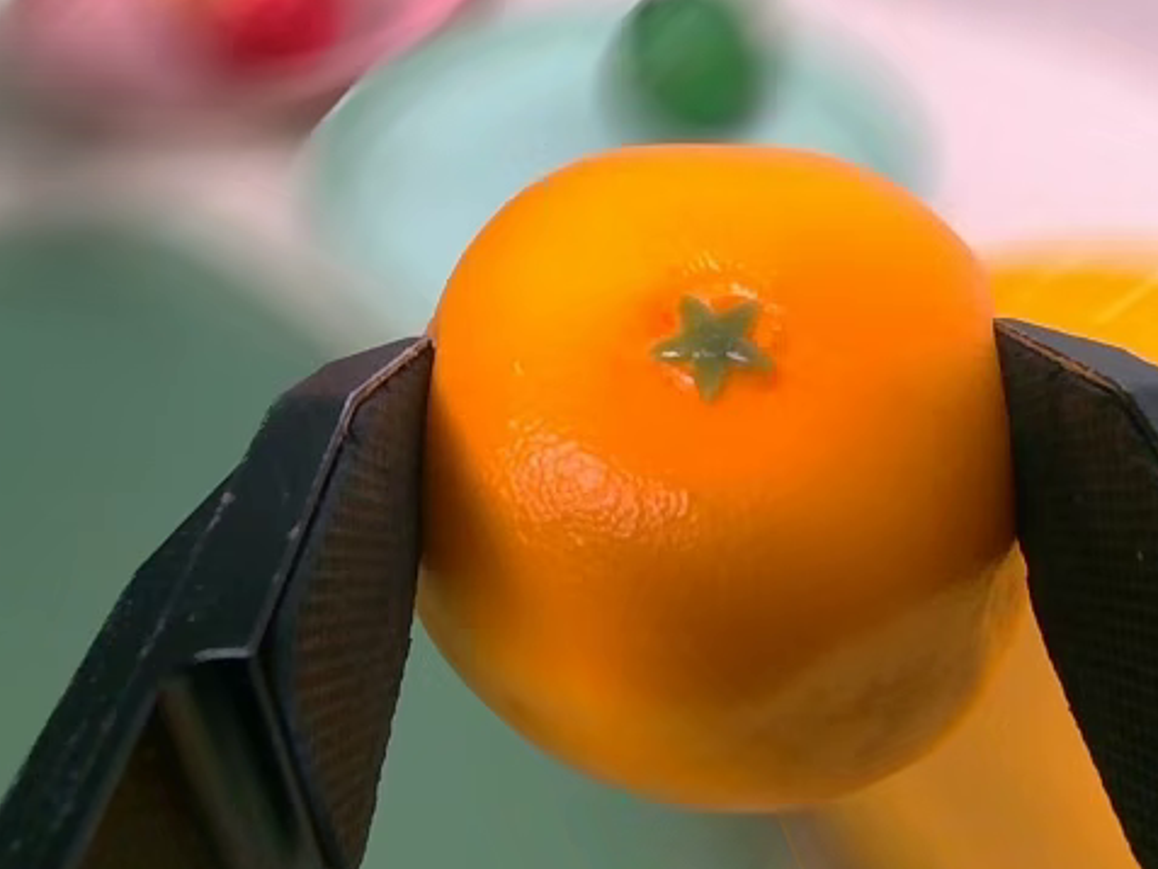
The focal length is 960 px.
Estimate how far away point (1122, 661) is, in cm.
7.2
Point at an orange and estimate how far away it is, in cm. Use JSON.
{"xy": [722, 571], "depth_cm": 8.0}
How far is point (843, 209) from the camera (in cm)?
10.1
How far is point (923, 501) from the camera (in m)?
0.084
